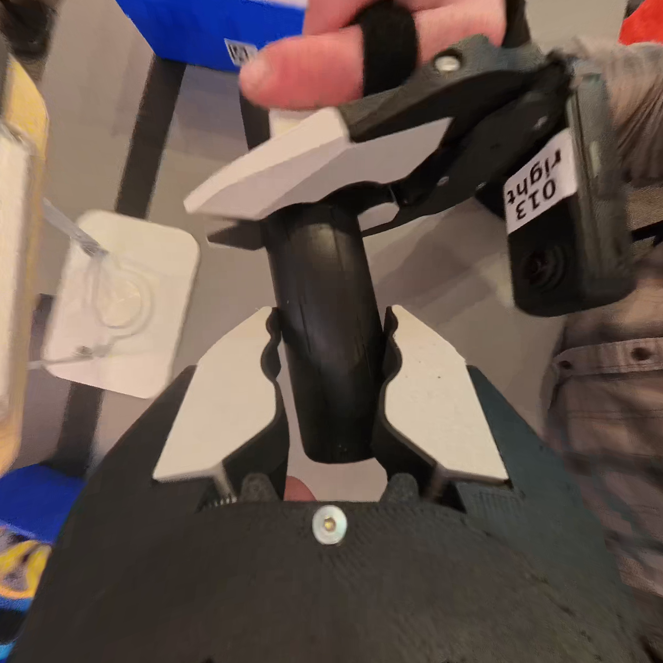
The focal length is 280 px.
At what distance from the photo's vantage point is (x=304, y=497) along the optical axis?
1.156 feet

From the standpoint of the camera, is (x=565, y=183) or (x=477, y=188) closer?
(x=565, y=183)

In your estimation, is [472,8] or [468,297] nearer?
[472,8]

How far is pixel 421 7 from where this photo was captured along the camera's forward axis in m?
0.10

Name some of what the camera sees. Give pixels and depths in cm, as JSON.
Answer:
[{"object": "blue bin", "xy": [211, 32], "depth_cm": 32.5}, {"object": "white square plate", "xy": [118, 305], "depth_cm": 36.1}, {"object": "grey counter", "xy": [448, 258], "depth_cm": 36.8}]

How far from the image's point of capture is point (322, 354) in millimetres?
105

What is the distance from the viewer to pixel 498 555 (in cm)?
4.5

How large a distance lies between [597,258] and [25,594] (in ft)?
1.80

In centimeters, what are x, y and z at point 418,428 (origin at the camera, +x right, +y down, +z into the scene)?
(2.2, 2.4, 7.0)

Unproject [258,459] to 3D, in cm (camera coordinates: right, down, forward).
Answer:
(-1.8, 3.1, 6.8)

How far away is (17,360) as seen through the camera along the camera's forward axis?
0.683 ft

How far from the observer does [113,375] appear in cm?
36.5

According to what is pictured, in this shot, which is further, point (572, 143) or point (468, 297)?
point (468, 297)

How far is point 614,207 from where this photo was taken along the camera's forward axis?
114 millimetres

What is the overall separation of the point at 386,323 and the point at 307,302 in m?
0.04

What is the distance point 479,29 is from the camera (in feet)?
0.34

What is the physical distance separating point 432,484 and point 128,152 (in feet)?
1.69

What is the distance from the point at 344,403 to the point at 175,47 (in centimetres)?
51.0
